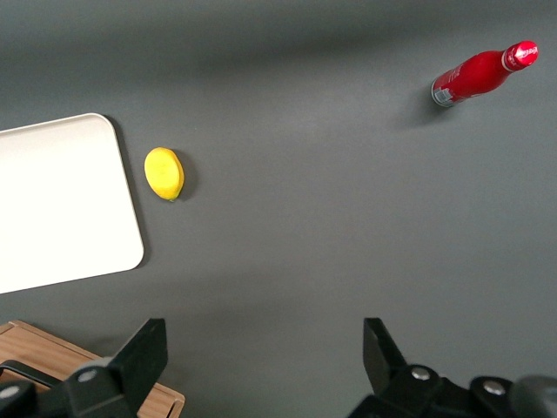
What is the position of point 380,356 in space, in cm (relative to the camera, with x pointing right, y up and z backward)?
(3.1, -4.7, -10.7)

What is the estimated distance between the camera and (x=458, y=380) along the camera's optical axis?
2.031 ft

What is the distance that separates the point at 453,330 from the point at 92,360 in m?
0.653

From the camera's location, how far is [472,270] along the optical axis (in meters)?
0.593

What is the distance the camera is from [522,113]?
0.560 m

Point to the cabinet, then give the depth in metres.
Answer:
(157, 403), 0.572 metres

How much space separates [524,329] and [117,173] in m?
0.777

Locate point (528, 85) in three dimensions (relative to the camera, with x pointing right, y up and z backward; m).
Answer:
(0.411, 0.207, -0.555)

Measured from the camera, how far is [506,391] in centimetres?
8.6

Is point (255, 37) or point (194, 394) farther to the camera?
point (194, 394)

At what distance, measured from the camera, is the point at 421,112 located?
55.9cm

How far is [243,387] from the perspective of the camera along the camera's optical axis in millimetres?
618

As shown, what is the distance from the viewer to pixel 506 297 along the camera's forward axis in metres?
0.600

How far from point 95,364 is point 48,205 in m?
0.581

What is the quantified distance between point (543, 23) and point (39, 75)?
0.829m

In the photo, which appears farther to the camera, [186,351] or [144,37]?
[186,351]

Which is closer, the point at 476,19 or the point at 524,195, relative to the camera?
the point at 476,19

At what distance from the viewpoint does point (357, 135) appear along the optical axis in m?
0.563
